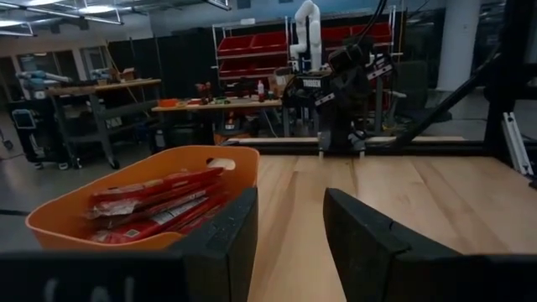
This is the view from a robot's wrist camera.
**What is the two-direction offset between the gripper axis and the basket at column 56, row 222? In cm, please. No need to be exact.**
25 left, then 12 down

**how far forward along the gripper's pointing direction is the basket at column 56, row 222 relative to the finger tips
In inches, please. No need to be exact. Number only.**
6

